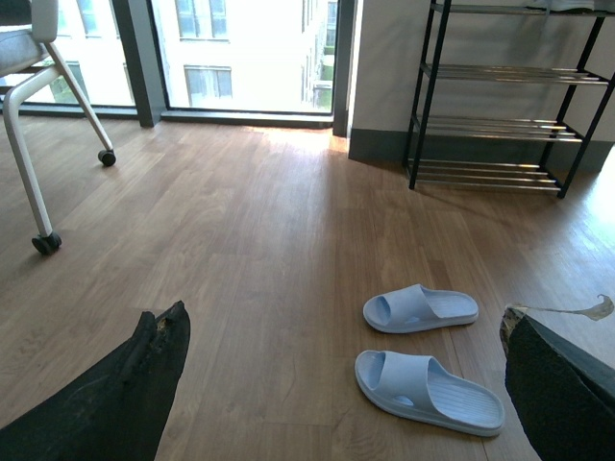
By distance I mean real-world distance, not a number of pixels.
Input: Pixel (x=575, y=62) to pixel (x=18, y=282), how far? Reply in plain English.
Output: Straight line: 62.9 inches.
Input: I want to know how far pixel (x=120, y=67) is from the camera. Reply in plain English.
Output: 69.5 inches, roughly.
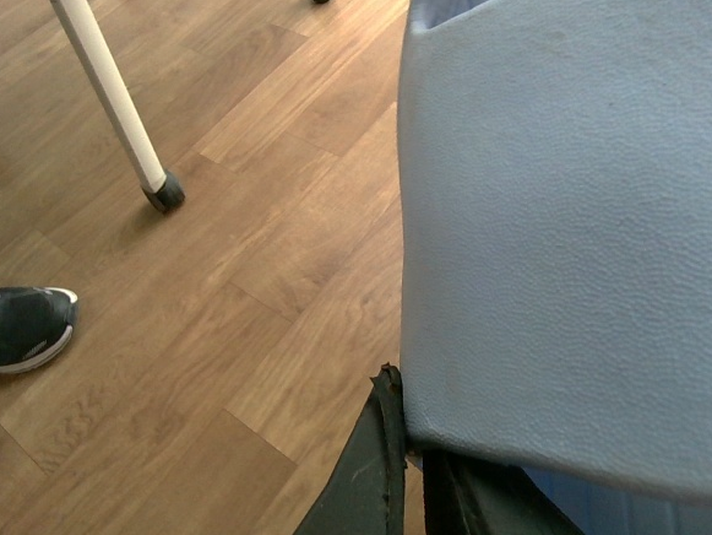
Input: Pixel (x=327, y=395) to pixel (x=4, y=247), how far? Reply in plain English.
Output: Straight line: 20.4 inches.
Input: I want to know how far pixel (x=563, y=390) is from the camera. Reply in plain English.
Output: 2.4 inches, roughly.
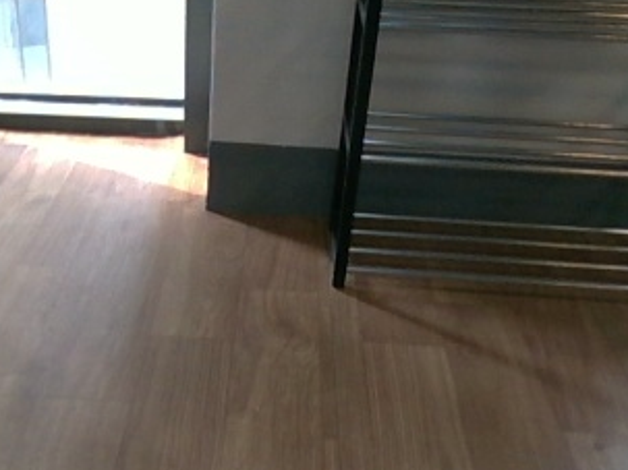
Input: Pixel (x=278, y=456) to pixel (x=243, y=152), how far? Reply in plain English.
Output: Straight line: 24.3 inches.
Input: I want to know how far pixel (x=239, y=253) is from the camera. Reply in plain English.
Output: 48.8 inches, roughly.
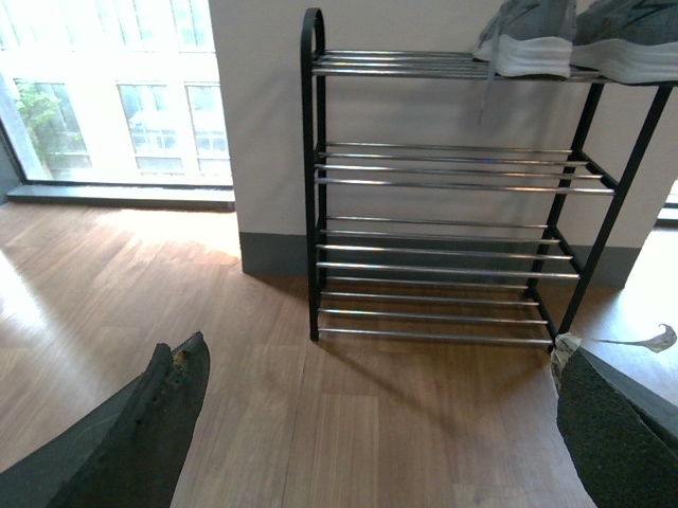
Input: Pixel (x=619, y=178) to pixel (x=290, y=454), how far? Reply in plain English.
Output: Straight line: 31.4 inches.
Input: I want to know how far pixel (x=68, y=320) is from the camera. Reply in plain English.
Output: 34.5 inches, roughly.
